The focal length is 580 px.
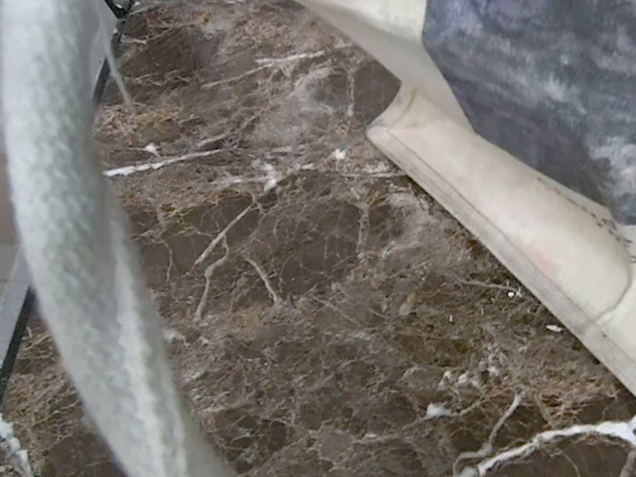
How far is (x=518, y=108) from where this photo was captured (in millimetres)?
184

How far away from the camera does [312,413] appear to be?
28.7 cm

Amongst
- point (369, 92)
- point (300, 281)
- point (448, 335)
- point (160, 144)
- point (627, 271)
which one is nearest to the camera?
point (627, 271)

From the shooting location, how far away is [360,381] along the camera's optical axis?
28.7cm

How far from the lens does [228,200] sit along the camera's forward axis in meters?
0.374

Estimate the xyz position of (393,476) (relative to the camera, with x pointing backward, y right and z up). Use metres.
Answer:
(-0.257, 0.035, -0.102)

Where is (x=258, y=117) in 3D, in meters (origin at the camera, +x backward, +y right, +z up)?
(-0.402, -0.032, 0.071)

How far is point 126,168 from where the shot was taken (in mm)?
414

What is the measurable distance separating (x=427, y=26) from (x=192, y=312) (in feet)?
0.671

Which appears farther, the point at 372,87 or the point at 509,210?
the point at 372,87

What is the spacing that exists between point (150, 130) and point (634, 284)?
32.0 centimetres

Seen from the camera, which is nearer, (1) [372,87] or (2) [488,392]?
(2) [488,392]

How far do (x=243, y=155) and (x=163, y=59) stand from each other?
0.376 feet

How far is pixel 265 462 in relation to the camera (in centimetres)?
28.3

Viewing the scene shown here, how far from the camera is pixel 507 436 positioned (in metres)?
0.247

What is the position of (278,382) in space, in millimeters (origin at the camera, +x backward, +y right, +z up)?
(-302, -17, -68)

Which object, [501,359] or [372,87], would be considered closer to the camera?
[501,359]

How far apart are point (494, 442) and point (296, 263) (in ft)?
0.474

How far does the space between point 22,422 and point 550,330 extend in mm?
272

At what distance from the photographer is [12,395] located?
1.155 feet

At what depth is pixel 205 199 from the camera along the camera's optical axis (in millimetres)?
380

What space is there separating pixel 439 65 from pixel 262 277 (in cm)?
16.9

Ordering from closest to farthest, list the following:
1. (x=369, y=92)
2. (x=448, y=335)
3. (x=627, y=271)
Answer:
(x=627, y=271) < (x=448, y=335) < (x=369, y=92)
